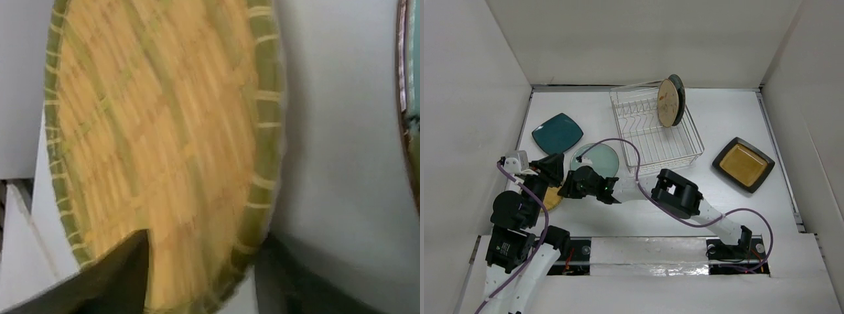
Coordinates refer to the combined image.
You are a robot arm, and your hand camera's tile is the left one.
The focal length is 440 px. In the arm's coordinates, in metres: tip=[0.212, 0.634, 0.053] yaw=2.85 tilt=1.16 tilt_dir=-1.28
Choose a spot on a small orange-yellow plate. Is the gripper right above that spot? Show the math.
Small orange-yellow plate: pixel (160, 113)
Where the gripper would land: (211, 238)
Gap right in the image ≈ -0.032 m
Gap up in the image ≈ 0.047 m
Image right, in the arm's axes = (cos(yaw), sin(yaw)) = (cos(2.85), sin(2.85)) = (-0.958, 0.287)
Image up, in the arm's axes = (-sin(yaw), cos(yaw)) = (-0.287, -0.958)
Move = gap right × image right + gap up × image up = -0.032 × (-0.958, 0.287) + 0.047 × (-0.287, -0.958) = (0.017, -0.054) m
New position = tip + move = (0.212, 0.634) + (0.017, -0.054) = (0.229, 0.580) m
Length of the move = √(0.017² + (-0.054)²) = 0.057 m
Lined up (within 0.02 m)? 0.057 ≥ 0.02, so no
